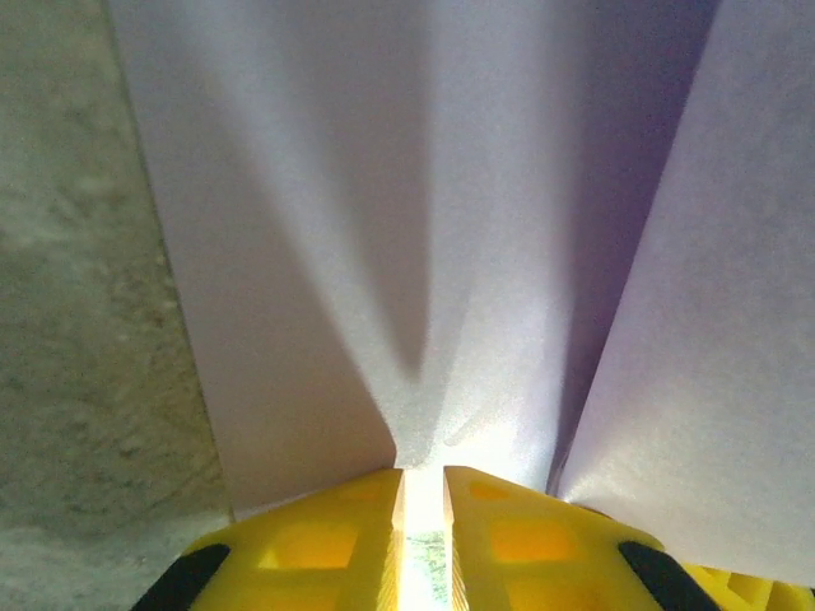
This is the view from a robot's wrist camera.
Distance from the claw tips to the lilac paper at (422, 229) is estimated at 0.055 m.
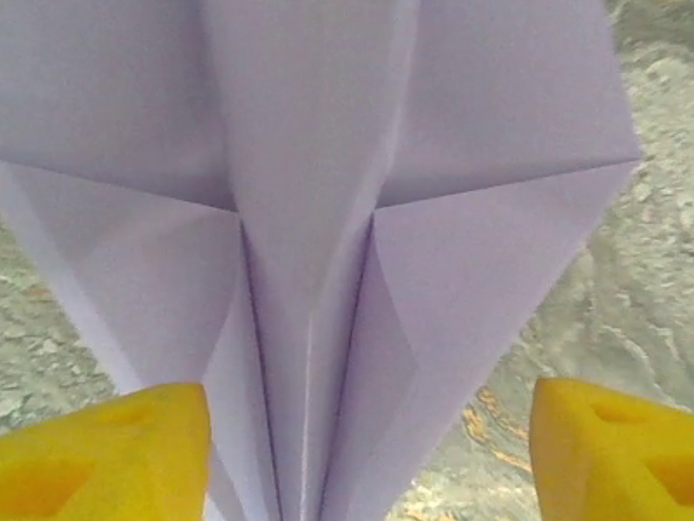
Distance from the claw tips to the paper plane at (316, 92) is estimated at 0.050 m.
